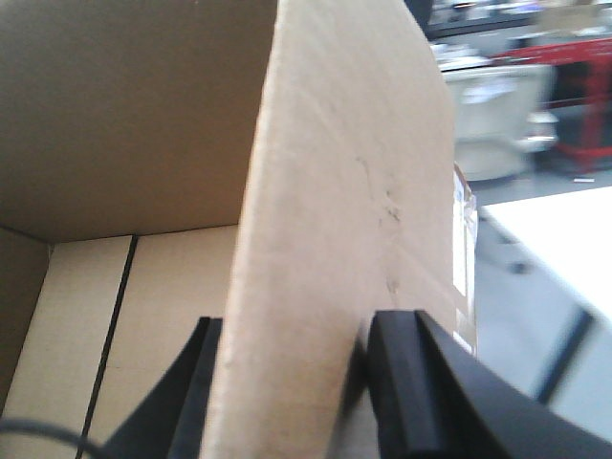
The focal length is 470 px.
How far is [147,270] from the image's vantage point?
415mm

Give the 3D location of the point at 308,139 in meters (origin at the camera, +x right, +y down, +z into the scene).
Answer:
(0.001, -0.017, 0.106)

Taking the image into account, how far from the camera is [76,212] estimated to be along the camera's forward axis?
15.29 inches

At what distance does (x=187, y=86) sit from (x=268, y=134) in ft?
0.53

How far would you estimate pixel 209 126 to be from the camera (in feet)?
0.91

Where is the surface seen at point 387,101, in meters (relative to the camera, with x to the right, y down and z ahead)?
(0.027, -0.036, 0.154)

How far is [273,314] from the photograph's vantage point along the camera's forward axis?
0.277 feet

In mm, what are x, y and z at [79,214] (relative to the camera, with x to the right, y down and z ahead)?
(-186, 1, 392)

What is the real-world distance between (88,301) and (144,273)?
5.6cm

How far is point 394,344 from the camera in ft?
0.31

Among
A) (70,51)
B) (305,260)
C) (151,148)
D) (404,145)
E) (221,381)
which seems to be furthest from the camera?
(151,148)

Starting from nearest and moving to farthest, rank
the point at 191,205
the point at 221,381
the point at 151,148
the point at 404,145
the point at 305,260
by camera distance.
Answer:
the point at 221,381, the point at 305,260, the point at 404,145, the point at 151,148, the point at 191,205

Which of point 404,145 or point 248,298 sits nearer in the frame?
point 248,298

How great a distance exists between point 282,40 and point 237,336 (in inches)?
2.53

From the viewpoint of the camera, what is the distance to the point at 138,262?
16.66 inches

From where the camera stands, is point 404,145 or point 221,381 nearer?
point 221,381

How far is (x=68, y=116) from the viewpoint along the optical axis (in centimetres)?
26.3

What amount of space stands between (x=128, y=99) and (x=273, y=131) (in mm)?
182

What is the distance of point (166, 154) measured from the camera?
0.30 meters

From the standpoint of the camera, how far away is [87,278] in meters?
0.43

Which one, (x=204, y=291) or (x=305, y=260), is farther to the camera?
(x=204, y=291)

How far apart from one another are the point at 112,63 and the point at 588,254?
877 mm

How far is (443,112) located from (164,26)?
0.14m
